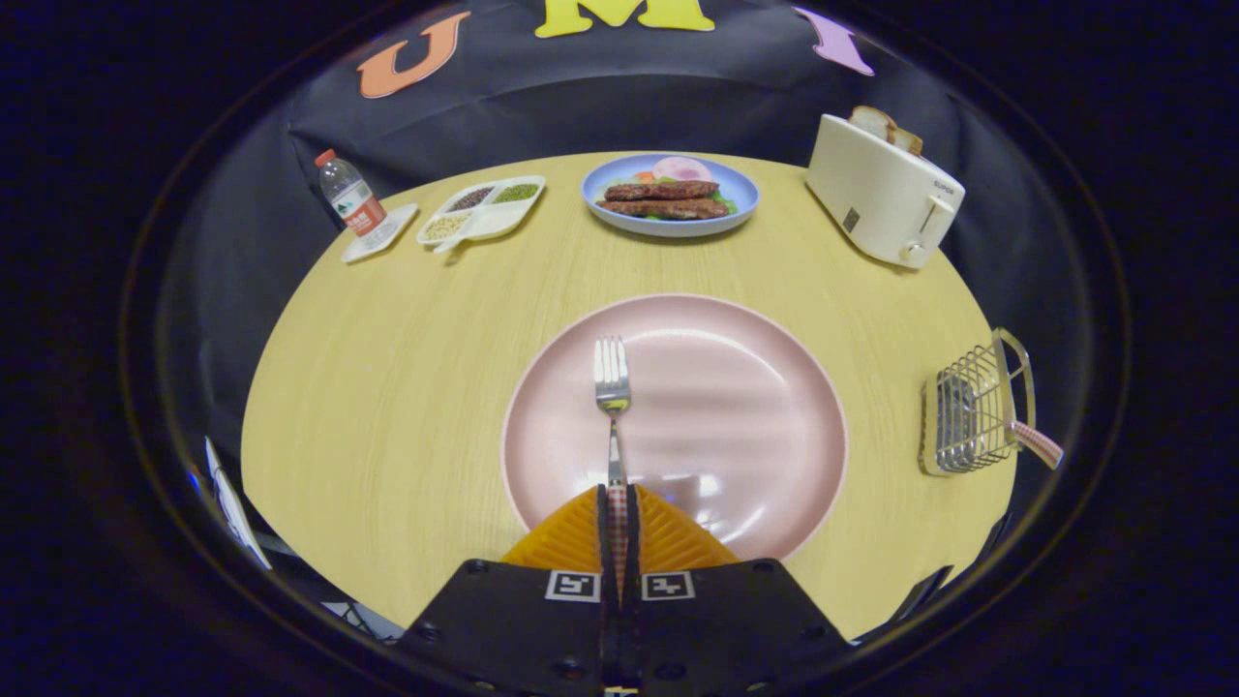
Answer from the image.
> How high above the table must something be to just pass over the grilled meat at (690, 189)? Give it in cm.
around 4.8cm
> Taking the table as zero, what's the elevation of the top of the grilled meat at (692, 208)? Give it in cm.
around 4.1cm
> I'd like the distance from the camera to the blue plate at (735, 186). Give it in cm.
around 32.9cm
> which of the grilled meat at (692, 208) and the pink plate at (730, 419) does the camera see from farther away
the grilled meat
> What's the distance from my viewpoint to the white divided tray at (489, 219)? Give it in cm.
around 31.2cm
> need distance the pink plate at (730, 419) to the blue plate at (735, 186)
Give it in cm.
around 33.9cm
